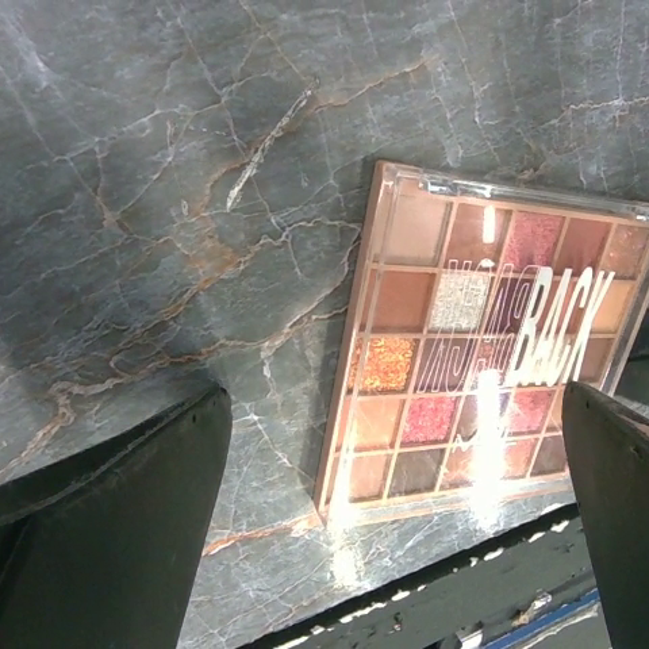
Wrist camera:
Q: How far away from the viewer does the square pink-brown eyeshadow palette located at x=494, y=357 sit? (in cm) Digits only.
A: 18.7
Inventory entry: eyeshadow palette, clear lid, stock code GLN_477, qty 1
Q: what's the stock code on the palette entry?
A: The stock code is GLN_477.
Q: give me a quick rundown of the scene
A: A makeup palette with a clear cover lies on a grey surface, with bright light glaring off its lower part. Two dark gripper fingers come in from the lower left and right. Past the surface's edge at the bottom there's some dark clutter with a blue strip.
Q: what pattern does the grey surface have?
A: marble-like veins, whitish and rusty brown
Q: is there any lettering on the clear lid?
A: Yes, there's lettering printed on it, including the word BACK.
